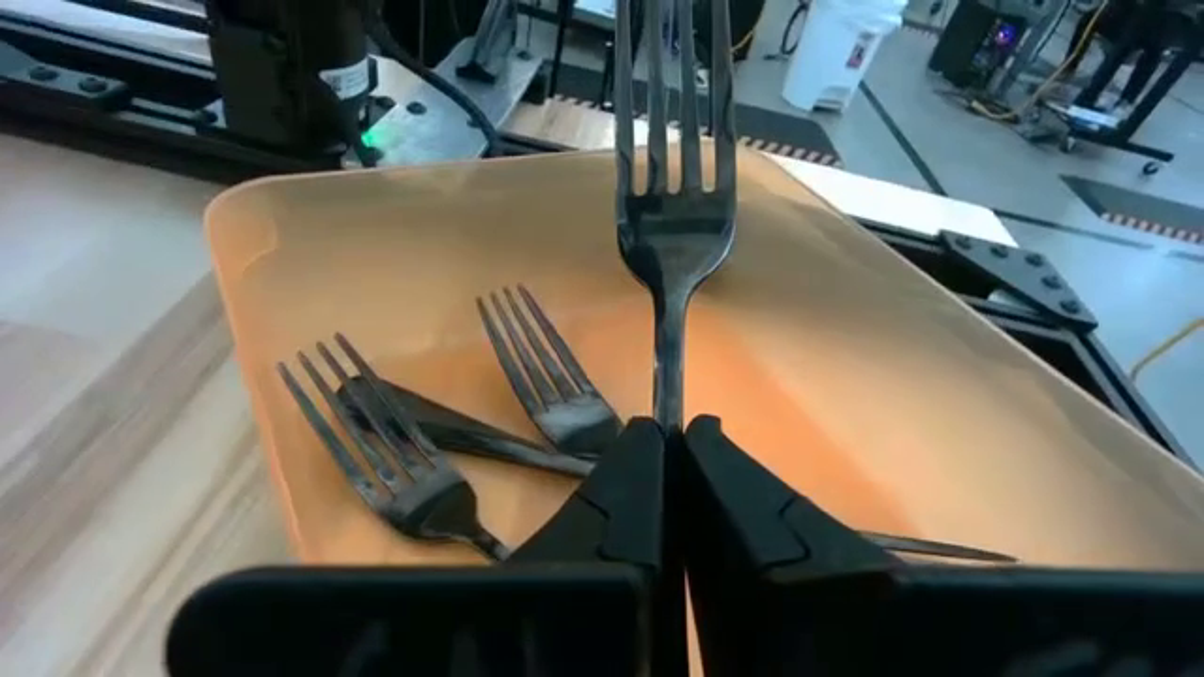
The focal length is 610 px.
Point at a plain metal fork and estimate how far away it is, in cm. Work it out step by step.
Location: (674, 224)
Edges: (617, 217), (734, 213)
Size in the image = sqrt((734 - 617)**2 + (217 - 213)**2) = 117 px
Real size ~ 2.3 cm
Depth = focal length * real size / size in the image = 610 * 2.3 / 117 = 12.0 cm
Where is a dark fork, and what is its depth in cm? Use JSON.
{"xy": [424, 504], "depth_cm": 20.1}
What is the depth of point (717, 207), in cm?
12.2
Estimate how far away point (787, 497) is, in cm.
7.3
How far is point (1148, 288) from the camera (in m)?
2.16
